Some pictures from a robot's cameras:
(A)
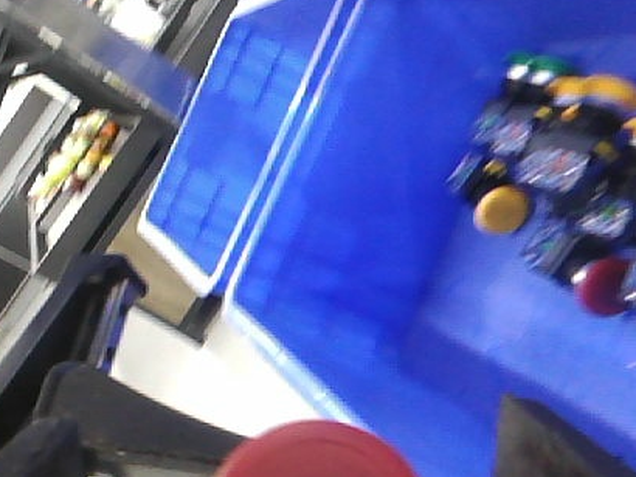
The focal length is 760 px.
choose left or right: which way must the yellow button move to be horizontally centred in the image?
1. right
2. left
2.
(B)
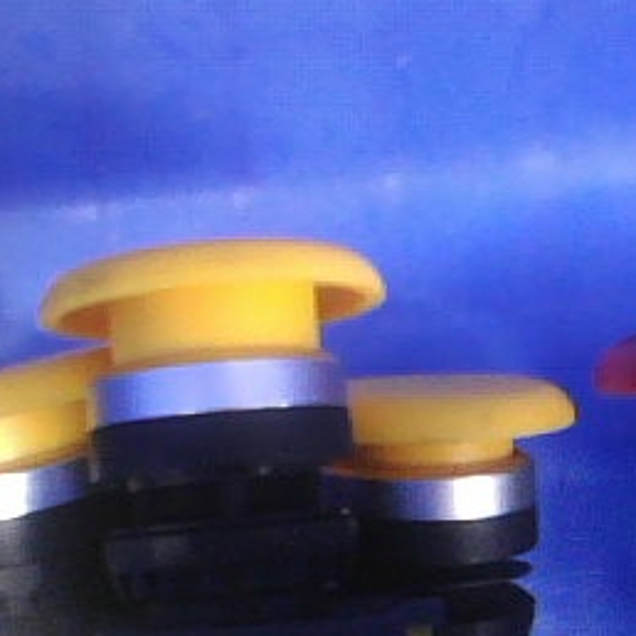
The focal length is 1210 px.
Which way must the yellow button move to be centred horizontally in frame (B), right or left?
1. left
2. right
2.
